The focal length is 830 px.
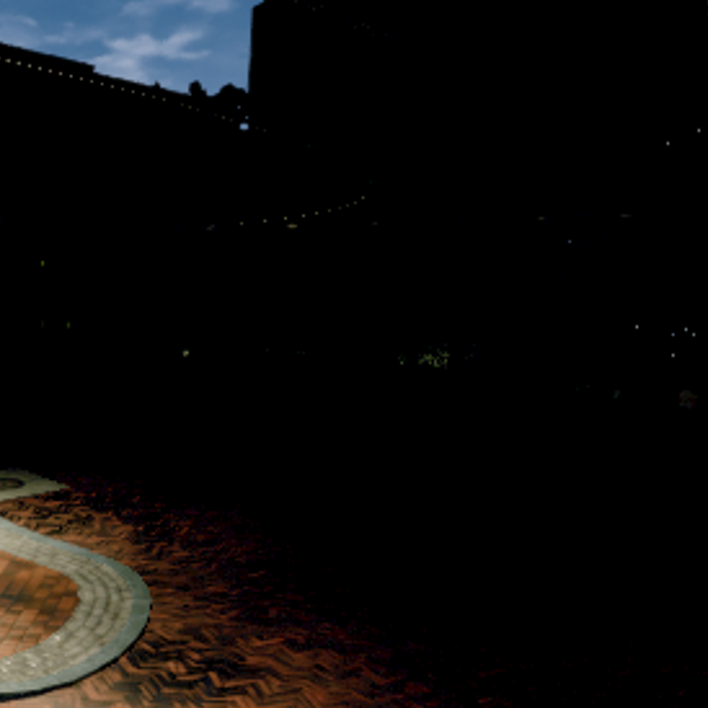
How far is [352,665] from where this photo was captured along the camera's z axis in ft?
31.2

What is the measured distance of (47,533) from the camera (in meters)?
12.9

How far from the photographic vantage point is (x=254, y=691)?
8661mm

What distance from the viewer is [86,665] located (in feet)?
28.4
